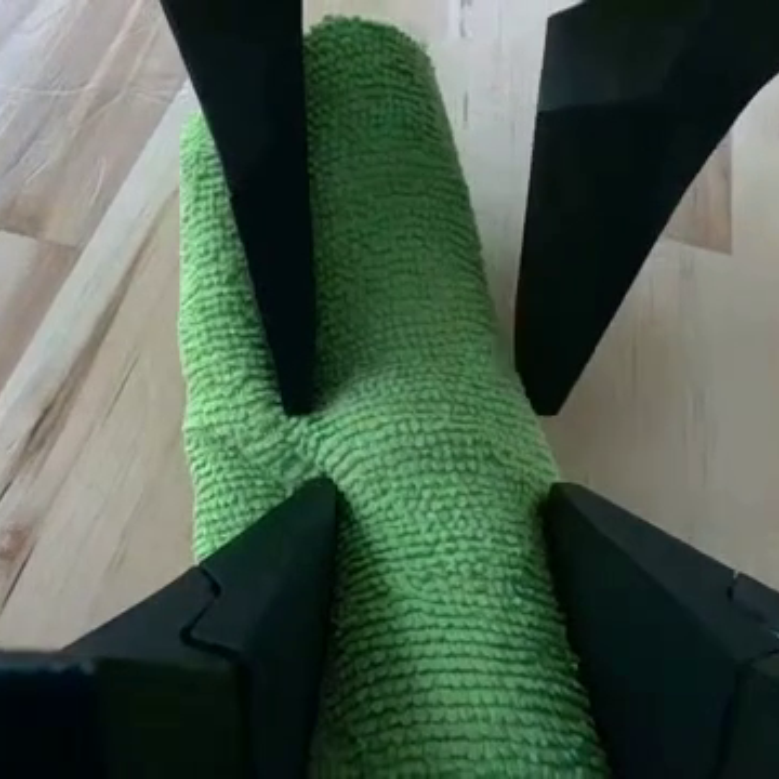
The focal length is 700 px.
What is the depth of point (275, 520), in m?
0.088
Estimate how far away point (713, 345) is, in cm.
13.6
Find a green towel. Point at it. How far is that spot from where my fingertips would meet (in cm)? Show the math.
Where the fingertips would meet: pixel (458, 518), depth ≈ 11.0 cm
Green towel: pixel (453, 689), depth ≈ 8.6 cm
Ahead = object depth - fingertip depth = 8.6 - 11.0 = -2.4 cm
Right of the fingertips ≈ -0.3 cm
Down from the fingertips ≈ 1.7 cm
Distance = √(ahead² + right² + down²) = √((-2.4)² + (-0.3)² + 1.7²) = 3.0 cm
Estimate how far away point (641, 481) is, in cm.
12.1
